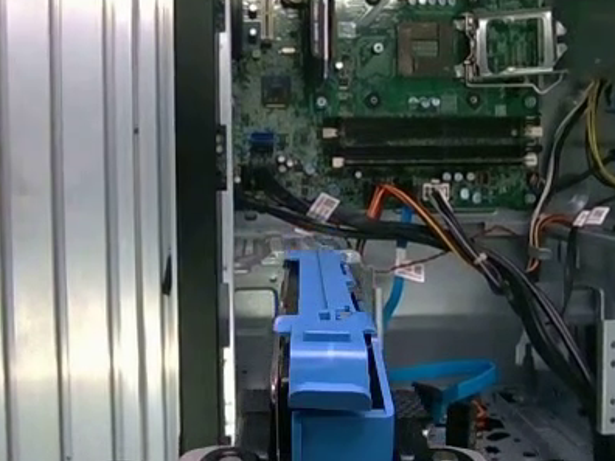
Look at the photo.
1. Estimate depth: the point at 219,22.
In camera coordinates, the point at 219,22 has a depth of 288 millimetres.
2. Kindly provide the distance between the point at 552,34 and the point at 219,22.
As the crow flies, the point at 552,34 to the point at 219,22 is 261 millimetres.
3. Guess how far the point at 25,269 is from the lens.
The point at 25,269 sits 457 millimetres from the camera.
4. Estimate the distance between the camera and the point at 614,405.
The distance from the camera to the point at 614,405 is 333 millimetres.
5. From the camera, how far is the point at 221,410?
The camera is separated from the point at 221,410 by 304 millimetres.
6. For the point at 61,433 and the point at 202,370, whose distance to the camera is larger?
Comparing the point at 61,433 with the point at 202,370, the object at greater depth is the point at 61,433.
